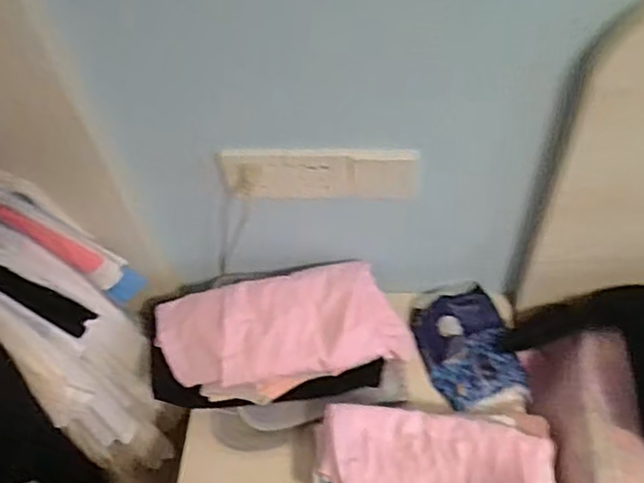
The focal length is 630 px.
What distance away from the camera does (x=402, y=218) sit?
1112 millimetres

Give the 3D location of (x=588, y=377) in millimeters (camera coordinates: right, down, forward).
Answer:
(357, 183, 841)

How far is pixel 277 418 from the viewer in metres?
0.903

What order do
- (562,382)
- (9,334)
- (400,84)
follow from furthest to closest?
(400,84)
(562,382)
(9,334)

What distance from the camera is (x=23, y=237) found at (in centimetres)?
82.4

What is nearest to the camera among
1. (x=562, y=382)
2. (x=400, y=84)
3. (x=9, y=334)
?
(x=9, y=334)

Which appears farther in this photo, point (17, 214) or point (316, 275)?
point (316, 275)

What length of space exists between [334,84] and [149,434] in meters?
0.694

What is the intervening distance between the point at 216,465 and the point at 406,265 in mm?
467

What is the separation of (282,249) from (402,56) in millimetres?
384

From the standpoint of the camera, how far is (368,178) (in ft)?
2.705

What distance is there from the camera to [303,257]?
112.6 cm

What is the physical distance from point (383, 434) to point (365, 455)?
0.039 metres

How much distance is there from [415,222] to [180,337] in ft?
1.484

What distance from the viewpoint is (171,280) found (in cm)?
103.2

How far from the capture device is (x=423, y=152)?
1069 millimetres

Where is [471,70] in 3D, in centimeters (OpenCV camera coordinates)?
(24.3, -27.8, 101.9)

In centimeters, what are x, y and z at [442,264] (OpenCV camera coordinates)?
(21.6, 4.2, 112.2)

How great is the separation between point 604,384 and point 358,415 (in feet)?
1.073

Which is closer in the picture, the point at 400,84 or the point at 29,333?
the point at 29,333

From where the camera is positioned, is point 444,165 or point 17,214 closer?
point 17,214

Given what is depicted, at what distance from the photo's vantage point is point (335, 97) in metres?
1.029

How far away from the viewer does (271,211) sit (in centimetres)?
107.0
